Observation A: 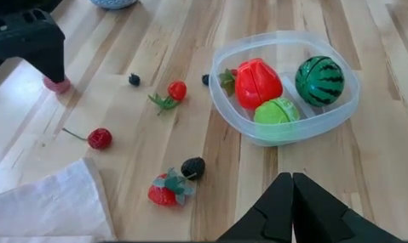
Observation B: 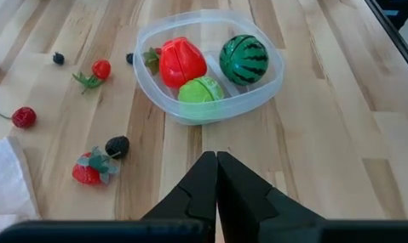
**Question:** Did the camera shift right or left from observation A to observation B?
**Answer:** right

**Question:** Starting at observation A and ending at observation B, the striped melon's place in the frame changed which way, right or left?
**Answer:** left

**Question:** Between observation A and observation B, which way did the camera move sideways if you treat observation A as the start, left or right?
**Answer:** right

